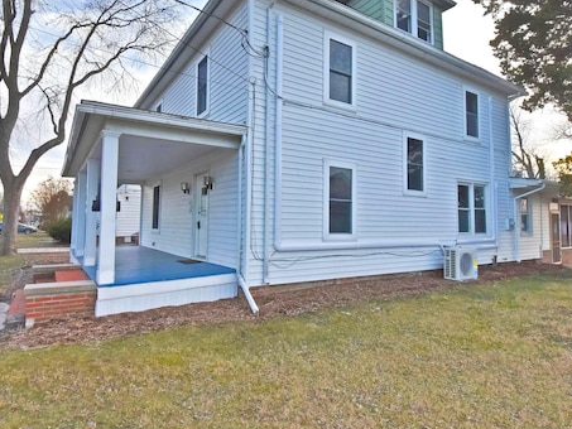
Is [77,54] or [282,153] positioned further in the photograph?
[77,54]

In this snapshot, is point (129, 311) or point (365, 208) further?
point (365, 208)

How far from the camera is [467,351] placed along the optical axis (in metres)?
4.18

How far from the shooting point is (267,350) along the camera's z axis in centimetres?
415

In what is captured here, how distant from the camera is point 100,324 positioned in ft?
15.8

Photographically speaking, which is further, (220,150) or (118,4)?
(118,4)

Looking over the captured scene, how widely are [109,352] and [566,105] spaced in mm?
12085

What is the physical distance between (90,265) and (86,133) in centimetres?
273

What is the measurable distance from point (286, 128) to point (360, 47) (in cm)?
279

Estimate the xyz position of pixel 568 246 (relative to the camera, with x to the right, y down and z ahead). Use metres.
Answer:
(10.99, 1.24, 14.71)

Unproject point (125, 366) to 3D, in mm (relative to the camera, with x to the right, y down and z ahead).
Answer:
(-1533, 1450, 3588)

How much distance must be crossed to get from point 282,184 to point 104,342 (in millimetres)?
3607

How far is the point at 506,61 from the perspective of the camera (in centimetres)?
1139

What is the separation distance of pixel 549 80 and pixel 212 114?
9.22 meters

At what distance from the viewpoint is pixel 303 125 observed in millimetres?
6875

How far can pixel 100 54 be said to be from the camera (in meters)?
15.0

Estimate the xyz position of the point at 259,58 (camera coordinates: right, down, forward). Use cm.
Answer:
(-46, -272, 644)

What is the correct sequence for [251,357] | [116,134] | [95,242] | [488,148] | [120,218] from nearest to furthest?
1. [251,357]
2. [116,134]
3. [95,242]
4. [488,148]
5. [120,218]

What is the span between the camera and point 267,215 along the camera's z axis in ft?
20.9

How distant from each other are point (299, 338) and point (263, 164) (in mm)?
3061

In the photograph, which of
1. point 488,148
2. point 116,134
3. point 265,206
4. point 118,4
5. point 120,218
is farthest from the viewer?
point 120,218

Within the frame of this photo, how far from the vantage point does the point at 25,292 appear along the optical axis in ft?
15.9

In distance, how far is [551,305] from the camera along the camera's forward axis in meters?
6.50
